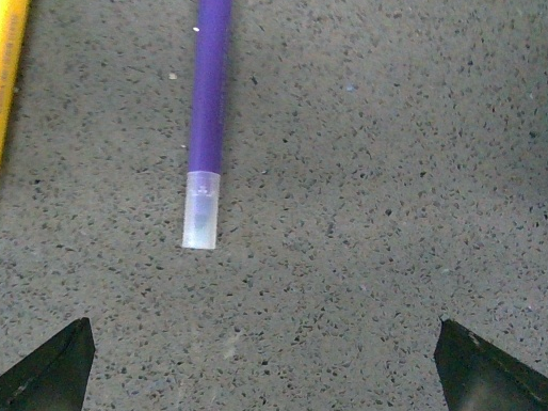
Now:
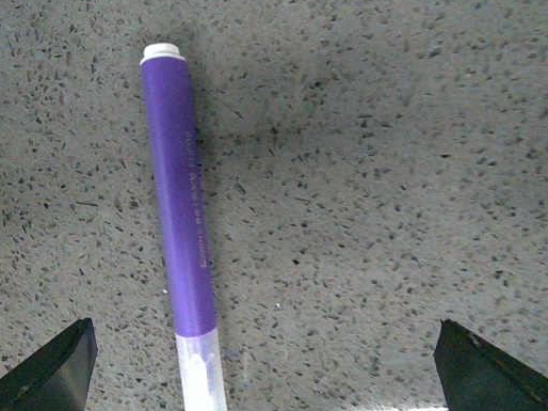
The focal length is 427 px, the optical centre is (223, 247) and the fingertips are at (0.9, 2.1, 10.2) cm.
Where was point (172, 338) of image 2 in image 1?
[181, 184]
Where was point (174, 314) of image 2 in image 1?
[189, 157]
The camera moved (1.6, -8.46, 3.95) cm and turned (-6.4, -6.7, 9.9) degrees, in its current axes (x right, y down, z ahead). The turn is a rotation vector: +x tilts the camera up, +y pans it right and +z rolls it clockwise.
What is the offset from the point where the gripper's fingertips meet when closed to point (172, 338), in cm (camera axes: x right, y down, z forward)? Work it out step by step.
In image 1: (181, 184)
Lens distortion: small
Corrected for the turn = (181, 184) rotated by (6.4, 6.7, -9.9) degrees = (216, 139)
Disparity in y = 139 - 338 = -199 px
Pixels from centre = 139 - 247 = -108 px
Depth = (focal length · move down - pixels from centre · move ahead) / disparity = (427 · (-8.46) - (-108) · 3.95) / (-199) = (-3612.42 - (-426.6)) / (-199) = -3185.82 / (-199) = 16.0 cm
Right of the camera = (x - centre x) · depth / focal length = (172 - 223) · 16.0 / 427 = -1.9 cm
Down from the camera = (y - centre y) · depth / focal length = (338 - 247) · 16.0 / 427 = 3.4 cm
Offset = (right, down, depth) - fingertips = (-1.9, 3.4, 16.0) - (0.9, 2.1, 10.2) = (-2.8, 1.3, 5.8) cm
Between the fingers? no
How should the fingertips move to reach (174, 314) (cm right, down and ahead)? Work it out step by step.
In image 1: (189, 157)
Lens distortion: small
Corrected for the turn = (189, 157) rotated by (6.4, 6.7, -9.9) degrees = (219, 110)
Disparity in y = 110 - 314 = -204 px
Pixels from centre = 110 - 247 = -137 px
Depth = (focal length · move down - pixels from centre · move ahead) / disparity = (427 · (-8.46) - (-137) · 3.95) / (-204) = (-3612.42 - (-541.15)) / (-204) = -3071.27 / (-204) = 15.1 cm
Right of the camera = (x - centre x) · depth / focal length = (174 - 223) · 15.1 / 427 = -1.7 cm
Down from the camera = (y - centre y) · depth / focal length = (314 - 247) · 15.1 / 427 = 2.4 cm
Offset = (right, down, depth) - fingertips = (-1.7, 2.4, 15.1) - (0.9, 2.1, 10.2) = (-2.6, 0.3, 4.9) cm
Between the fingers? no
